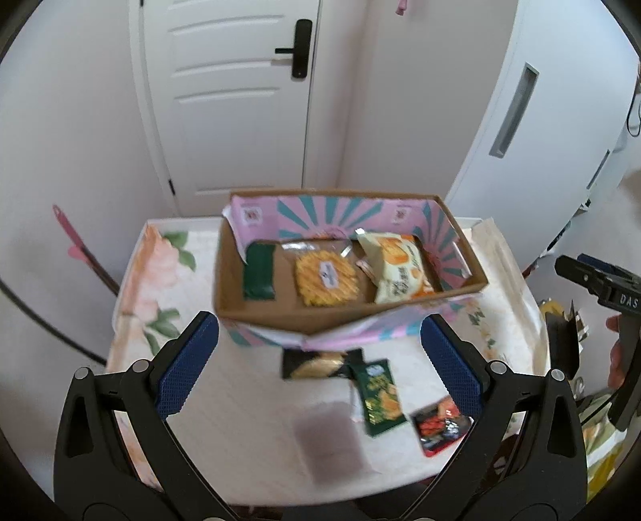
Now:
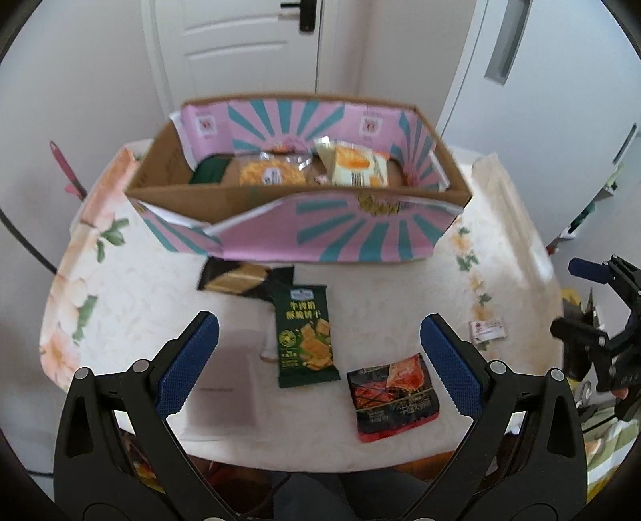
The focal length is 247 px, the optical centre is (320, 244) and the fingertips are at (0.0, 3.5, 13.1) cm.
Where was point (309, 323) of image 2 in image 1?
[383, 389]
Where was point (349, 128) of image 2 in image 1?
[384, 218]
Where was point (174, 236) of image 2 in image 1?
[256, 338]
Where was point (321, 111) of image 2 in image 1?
[363, 205]
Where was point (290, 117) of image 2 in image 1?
[335, 210]
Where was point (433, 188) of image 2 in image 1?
[456, 273]
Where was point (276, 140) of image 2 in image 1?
[319, 229]
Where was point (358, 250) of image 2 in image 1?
[405, 329]
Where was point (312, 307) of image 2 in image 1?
[384, 378]
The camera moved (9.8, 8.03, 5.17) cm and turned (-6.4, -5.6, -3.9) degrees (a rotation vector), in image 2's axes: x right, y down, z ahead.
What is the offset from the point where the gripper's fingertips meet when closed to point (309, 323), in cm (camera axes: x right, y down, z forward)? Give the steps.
Same point in image 1: (383, 389)
Lens distortion: too large to triangulate
Estimated depth ≈ 20.6 cm
Right of the camera ≈ -1.0 cm
Down from the camera ≈ 6.9 cm
Offset = (right, down, depth) − fingertips = (-1.0, 6.9, 20.6) − (0.0, 3.5, 13.1) = (-1.0, 3.4, 7.5) cm
If I closed now, would that point be between the fingertips? no
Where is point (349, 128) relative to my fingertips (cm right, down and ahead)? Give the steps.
Same point in image 1: (384, 218)
Lens distortion: too large to triangulate
Estimated depth ≈ 29.7 cm
Right of the camera ≈ 3.7 cm
Down from the camera ≈ -15.3 cm
Offset = (right, down, depth) − fingertips = (3.7, -15.3, 29.7) − (0.0, 3.5, 13.1) = (3.7, -18.8, 16.6) cm
If I closed now, would that point be between the fingertips? no
